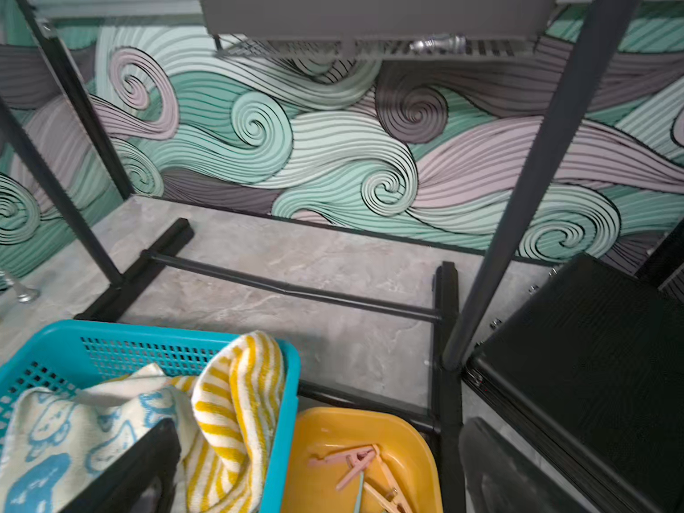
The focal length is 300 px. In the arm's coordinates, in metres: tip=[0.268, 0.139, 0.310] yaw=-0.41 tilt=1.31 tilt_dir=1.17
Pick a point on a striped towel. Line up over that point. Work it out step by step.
Striped towel: pixel (237, 391)
Going straight down, the gripper lands: below the picture
Offset right in the picture ≈ -0.087 m
Offset up in the picture ≈ 0.110 m
Picture right, in the arm's axes = (cos(yaw), sin(yaw)) = (cos(-0.41), sin(-0.41)) = (0.917, -0.399)
Picture up, in the arm's axes = (-sin(yaw), cos(yaw)) = (0.399, 0.917)
Move = offset right × picture right + offset up × picture up = -0.087 × (0.917, -0.399) + 0.110 × (0.399, 0.917) = (-0.036, 0.136) m
Target = tip + move = (0.268, 0.139) + (-0.036, 0.136) = (0.232, 0.275) m
Distance to move = √((-0.036)² + 0.136²) = 0.141 m
Lined up to begin with (within 0.02 m)? 0.141 ≥ 0.02, so no
